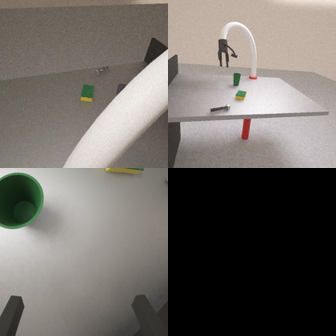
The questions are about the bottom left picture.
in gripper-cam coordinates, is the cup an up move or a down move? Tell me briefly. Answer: Move up in the image.
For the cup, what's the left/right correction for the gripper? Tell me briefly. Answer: Estimate: 4.0 inches left.
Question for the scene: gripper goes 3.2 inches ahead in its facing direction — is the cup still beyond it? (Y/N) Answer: Y
